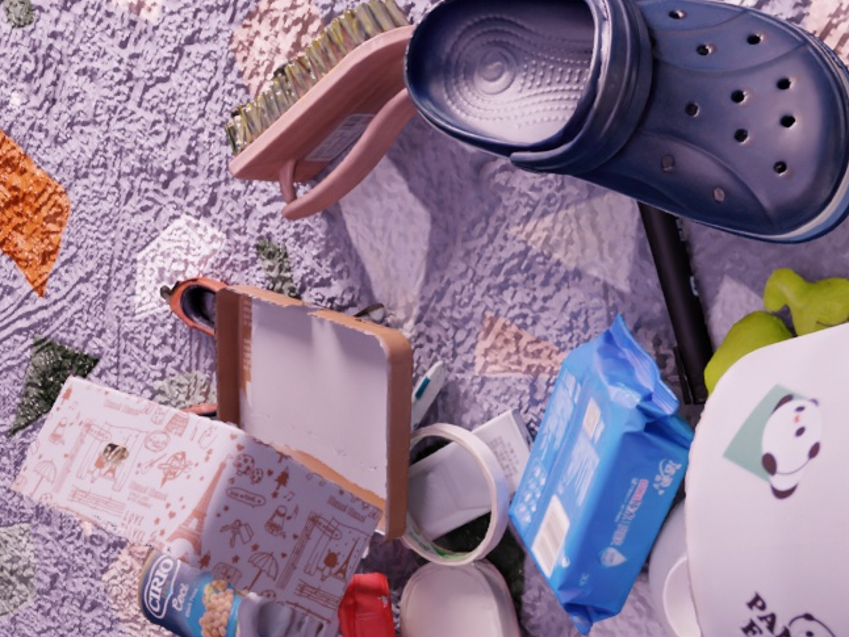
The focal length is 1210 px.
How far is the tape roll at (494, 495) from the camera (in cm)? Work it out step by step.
Edge pixels: (453, 424), (453, 566)
True span ≈ 8.5 cm
Apparent span = 566 - 424 = 142 px
Depth = focal length × true span / apparent span = 1210 × 8.5 / 142 = 72.4 cm
